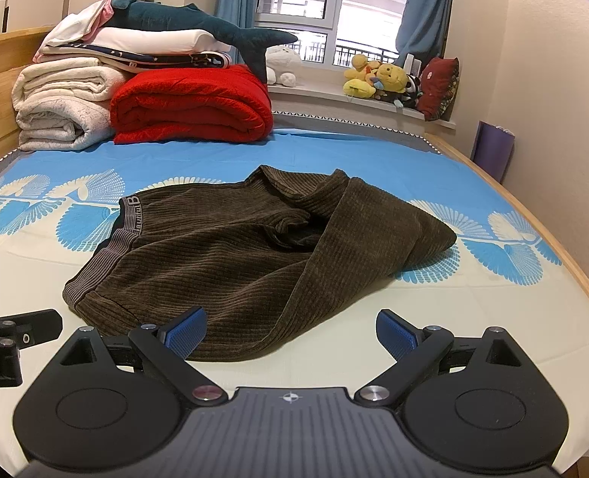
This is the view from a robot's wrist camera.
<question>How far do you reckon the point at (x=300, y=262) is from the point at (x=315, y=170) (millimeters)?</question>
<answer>approx. 437 mm</answer>
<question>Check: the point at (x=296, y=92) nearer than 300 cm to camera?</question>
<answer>yes</answer>
